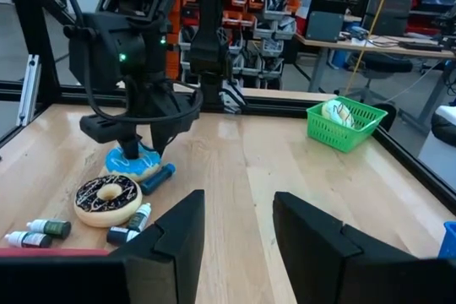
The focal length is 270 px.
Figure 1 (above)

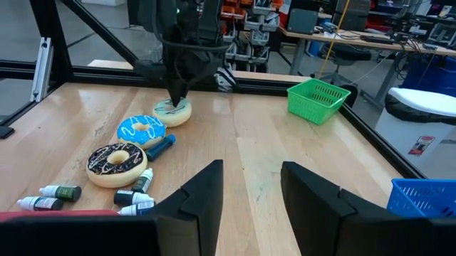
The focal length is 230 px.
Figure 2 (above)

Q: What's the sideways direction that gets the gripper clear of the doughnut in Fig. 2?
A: Right
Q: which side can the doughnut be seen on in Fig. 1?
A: Left
